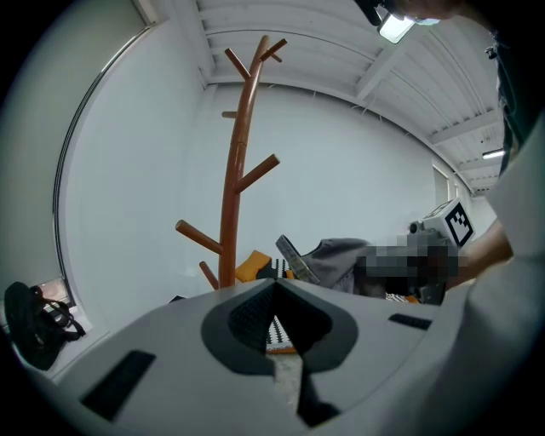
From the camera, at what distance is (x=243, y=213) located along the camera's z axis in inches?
45.68

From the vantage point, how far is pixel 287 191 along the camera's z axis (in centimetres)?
117.9

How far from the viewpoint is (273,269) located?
1172mm

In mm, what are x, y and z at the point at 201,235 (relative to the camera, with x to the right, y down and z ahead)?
(-103, 24, 171)

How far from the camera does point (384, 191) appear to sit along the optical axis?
125.4 cm

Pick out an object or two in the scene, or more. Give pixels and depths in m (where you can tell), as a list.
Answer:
- rack [233,196]: 0.208 m
- cap [337,260]

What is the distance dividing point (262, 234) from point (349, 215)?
3.030 ft

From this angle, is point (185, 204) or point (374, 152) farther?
point (374, 152)

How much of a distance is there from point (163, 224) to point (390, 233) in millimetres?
2486

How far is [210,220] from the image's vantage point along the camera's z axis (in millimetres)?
1117

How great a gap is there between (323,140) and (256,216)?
1.049 metres

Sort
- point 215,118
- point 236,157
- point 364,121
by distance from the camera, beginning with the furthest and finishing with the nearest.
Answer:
point 364,121 > point 215,118 > point 236,157

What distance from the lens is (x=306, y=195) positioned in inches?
47.07

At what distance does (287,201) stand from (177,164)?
107.6cm

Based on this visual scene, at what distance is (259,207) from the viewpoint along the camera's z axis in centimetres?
116.9

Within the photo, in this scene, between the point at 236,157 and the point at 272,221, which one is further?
the point at 272,221

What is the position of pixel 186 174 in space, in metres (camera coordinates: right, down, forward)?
(-0.812, -0.414, 1.047)

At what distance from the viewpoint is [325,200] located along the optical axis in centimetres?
121.3
